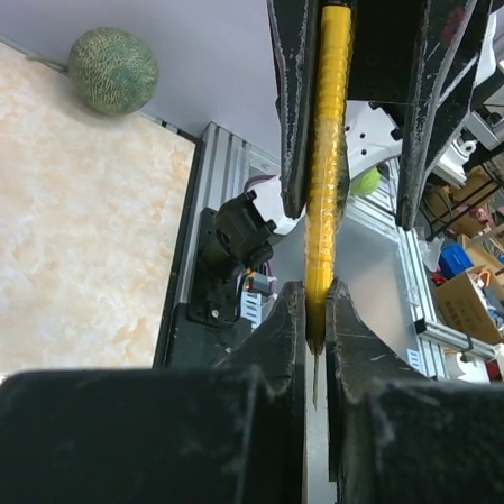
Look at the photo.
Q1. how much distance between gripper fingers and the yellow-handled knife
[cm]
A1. about 5.3 centimeters

